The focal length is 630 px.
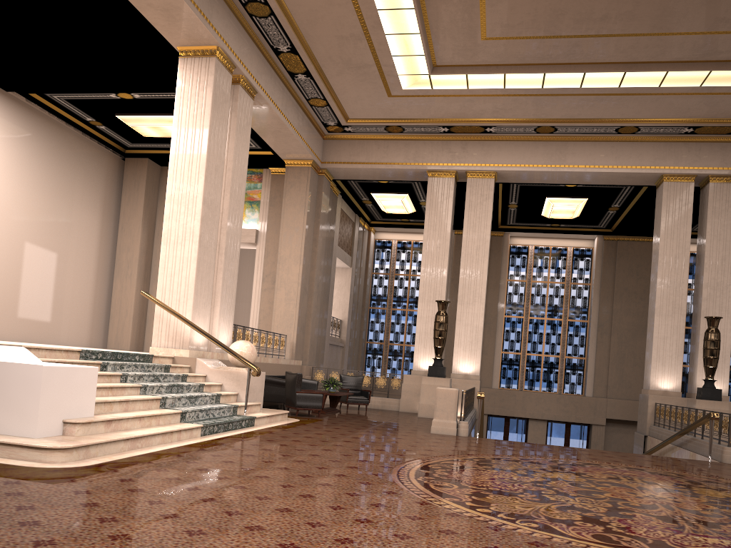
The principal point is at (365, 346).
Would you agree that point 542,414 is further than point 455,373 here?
Yes

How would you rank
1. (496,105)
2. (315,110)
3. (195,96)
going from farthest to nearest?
1. (315,110)
2. (496,105)
3. (195,96)

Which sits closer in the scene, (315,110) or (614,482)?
(614,482)

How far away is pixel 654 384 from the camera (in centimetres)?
1518

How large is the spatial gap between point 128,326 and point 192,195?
25.2 ft

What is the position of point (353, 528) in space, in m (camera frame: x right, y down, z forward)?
(-0.08, 1.17, 4.03)

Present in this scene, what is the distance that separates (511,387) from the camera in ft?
75.5

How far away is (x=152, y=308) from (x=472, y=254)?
913 cm

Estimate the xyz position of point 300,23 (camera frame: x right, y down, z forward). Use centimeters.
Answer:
(-121, -599, 1169)

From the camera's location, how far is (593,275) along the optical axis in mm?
22234

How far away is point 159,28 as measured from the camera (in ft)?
34.1

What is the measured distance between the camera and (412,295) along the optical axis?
23.9 metres

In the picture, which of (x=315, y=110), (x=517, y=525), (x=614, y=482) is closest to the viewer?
(x=517, y=525)

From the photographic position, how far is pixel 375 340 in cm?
2412

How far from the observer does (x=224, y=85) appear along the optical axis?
11.3 m

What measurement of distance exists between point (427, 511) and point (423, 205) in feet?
55.9

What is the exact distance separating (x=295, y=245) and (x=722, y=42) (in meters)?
10.1

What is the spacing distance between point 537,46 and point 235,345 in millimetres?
8045

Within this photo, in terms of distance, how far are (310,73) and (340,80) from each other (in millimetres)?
747

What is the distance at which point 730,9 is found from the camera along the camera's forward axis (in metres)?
10.4

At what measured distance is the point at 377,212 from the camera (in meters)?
22.0

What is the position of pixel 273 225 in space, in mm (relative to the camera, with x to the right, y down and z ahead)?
(-2534, -3346, 17375)

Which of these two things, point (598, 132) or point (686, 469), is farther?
point (598, 132)
